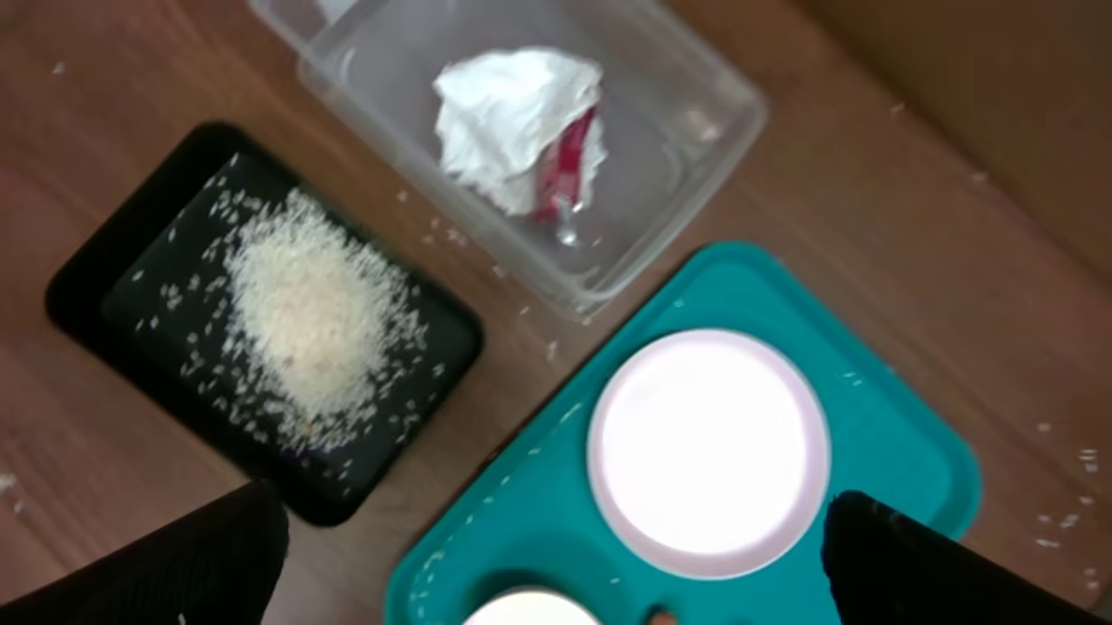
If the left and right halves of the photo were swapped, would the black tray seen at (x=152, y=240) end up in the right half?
Yes
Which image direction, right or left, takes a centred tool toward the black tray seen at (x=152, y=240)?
Left
